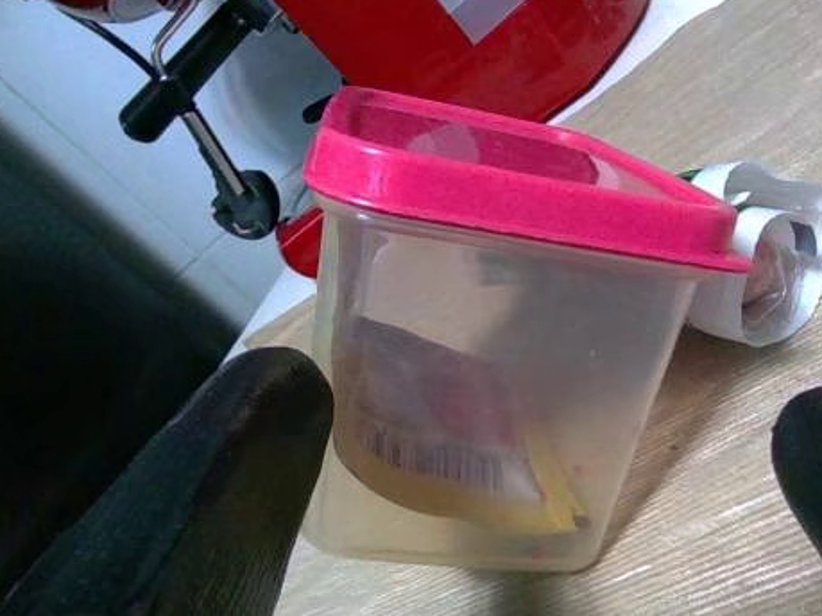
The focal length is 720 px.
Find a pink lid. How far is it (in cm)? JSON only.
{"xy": [402, 156], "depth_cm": 9.7}
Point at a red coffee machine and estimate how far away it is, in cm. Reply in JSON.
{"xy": [500, 17], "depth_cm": 34.9}
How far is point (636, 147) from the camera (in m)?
0.252
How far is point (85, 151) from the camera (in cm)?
65.2
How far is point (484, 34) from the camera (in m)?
0.353
